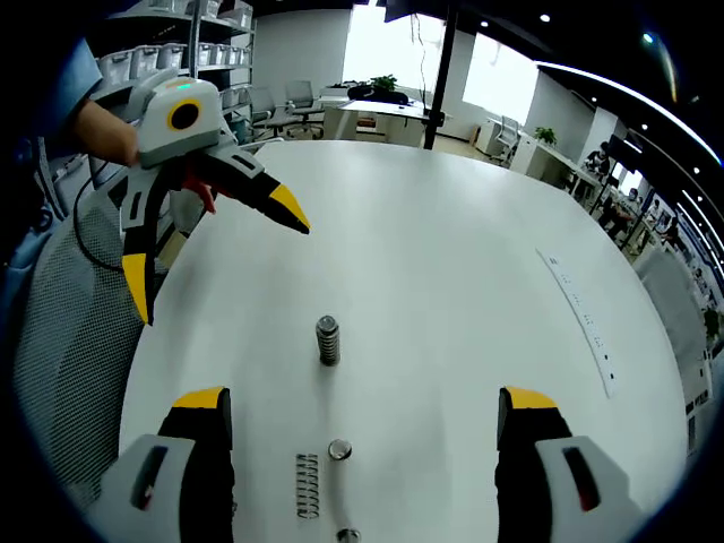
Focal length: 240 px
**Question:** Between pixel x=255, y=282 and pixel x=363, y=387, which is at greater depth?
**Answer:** pixel x=255, y=282

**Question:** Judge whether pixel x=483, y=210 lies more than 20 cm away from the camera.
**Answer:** Yes

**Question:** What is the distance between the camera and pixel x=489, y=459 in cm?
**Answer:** 13.7

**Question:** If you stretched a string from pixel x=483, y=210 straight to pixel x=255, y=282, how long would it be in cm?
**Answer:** 40.5

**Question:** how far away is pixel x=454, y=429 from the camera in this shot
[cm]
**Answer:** 15.8

